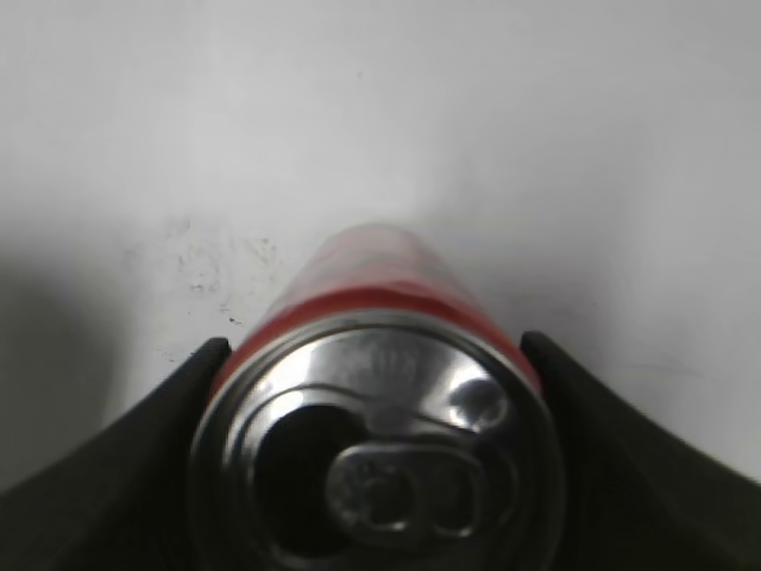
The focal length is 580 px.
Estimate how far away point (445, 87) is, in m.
0.225
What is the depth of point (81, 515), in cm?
6.3
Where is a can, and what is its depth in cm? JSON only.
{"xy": [376, 433], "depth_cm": 8.3}
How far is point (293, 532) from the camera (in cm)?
8.3
